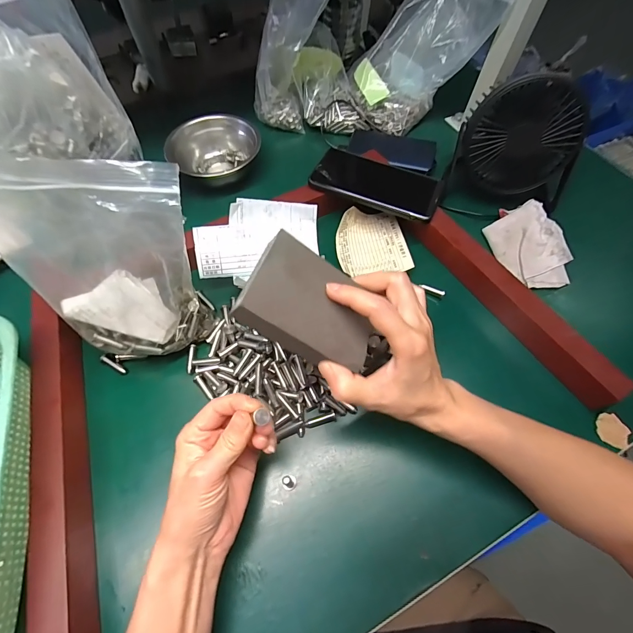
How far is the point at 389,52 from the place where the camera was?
0.500 m

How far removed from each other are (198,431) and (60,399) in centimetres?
15.6

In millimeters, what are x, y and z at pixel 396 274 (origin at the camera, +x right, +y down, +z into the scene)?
(60, -31, 251)

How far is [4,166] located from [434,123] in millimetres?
563

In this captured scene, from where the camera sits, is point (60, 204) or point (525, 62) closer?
point (60, 204)

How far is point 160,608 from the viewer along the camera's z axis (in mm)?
212

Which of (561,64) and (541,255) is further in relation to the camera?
(561,64)

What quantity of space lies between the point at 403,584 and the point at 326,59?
0.644m

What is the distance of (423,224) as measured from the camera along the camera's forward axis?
406mm

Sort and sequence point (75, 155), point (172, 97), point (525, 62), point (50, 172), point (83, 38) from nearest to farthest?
point (50, 172), point (83, 38), point (75, 155), point (172, 97), point (525, 62)

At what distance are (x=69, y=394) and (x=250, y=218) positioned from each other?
26.1 cm

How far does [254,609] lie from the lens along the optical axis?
25.8 centimetres

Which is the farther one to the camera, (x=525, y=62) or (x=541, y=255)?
(x=525, y=62)

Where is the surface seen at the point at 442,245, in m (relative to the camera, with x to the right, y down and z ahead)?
(0.149, -0.084, 0.397)

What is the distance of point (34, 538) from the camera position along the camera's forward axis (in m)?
0.254

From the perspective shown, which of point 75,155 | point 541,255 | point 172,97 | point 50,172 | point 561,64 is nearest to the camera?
point 50,172

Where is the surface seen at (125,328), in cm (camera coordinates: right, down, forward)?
(-17.2, 1.1, 30.3)

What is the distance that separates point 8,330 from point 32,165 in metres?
0.160

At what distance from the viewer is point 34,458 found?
280 mm

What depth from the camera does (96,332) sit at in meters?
0.323

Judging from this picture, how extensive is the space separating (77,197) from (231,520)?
0.245 meters

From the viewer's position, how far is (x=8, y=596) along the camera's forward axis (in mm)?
238

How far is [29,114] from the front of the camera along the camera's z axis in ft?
0.900
